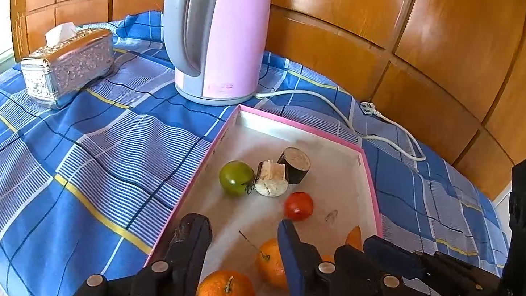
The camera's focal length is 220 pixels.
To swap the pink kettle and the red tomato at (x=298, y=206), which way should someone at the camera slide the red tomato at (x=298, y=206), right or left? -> left
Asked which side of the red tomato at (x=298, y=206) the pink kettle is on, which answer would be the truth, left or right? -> left
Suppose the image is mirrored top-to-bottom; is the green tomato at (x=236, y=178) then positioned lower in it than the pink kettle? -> no
